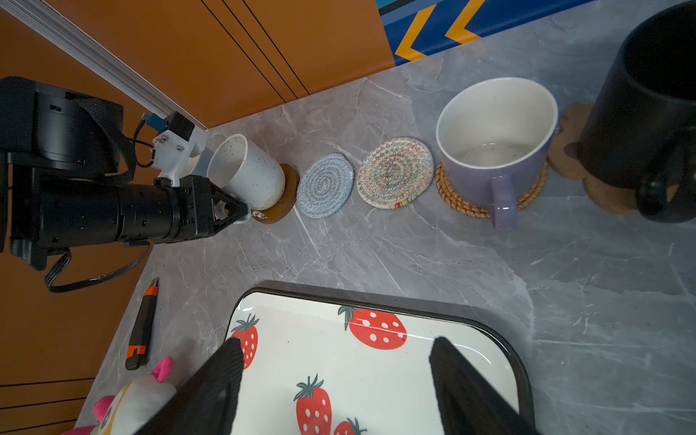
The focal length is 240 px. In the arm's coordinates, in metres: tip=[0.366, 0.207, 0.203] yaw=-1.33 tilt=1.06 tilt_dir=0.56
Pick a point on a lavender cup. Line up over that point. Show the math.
Lavender cup: pixel (496, 123)
Going straight down, the gripper lands at: (431, 351)
Offset right in the image ~ 0.108 m
Offset up in the image ~ 0.190 m
Image right, in the arm's axes = (cos(yaw), sin(yaw)) = (cos(-1.33), sin(-1.33)) = (0.238, -0.971)
Image up, in the arm's axes = (-sin(yaw), cos(yaw)) = (0.971, 0.238)
Move = offset right * image right + offset up * image up = 0.108 * (0.238, -0.971) + 0.190 * (0.971, 0.238) = (0.210, -0.060) m
Target = tip + move = (0.366, 0.207) + (0.210, -0.060) = (0.576, 0.147) m
Distance to move = sqrt(0.210**2 + (-0.060)**2) = 0.218 m
Lined up to begin with (within 0.02 m)? 0.218 >= 0.02, so no
